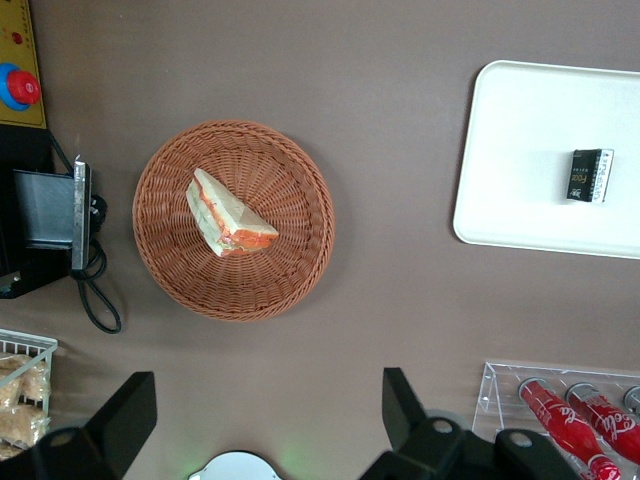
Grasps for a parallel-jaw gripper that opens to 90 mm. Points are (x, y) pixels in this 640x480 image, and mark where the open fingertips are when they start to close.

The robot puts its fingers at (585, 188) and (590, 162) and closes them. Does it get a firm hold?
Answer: No

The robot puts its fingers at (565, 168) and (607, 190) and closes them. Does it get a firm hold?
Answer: Yes

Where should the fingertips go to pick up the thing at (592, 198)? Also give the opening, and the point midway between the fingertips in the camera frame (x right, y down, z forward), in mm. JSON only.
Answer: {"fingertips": [[584, 205], [592, 144]], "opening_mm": 87, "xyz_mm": [386, -101, 559]}

